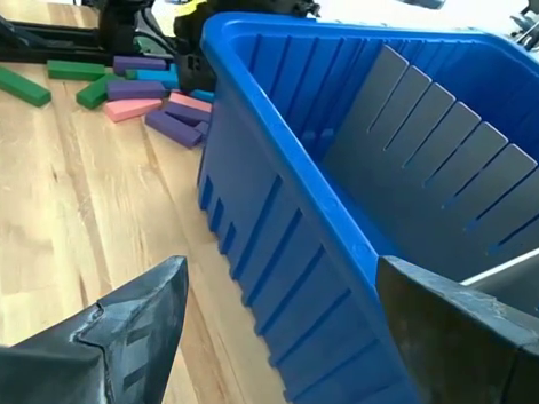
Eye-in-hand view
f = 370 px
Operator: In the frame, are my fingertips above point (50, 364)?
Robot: Yes.
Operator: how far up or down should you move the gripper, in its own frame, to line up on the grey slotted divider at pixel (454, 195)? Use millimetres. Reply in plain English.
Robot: The gripper's vertical error to the grey slotted divider at pixel (454, 195), expressed in its own frame, is 70 millimetres down.
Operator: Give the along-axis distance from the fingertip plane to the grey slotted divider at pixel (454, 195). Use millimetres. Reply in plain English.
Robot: Measured along the approach axis, the fingertips are short of the grey slotted divider at pixel (454, 195) by 273 millimetres.
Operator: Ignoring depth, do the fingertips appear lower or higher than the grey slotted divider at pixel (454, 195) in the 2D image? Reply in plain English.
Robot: The fingertips are lower in the 2D image.
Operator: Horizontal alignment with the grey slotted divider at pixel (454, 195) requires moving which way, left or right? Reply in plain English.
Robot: From the hand's current position, the grey slotted divider at pixel (454, 195) is to the right.
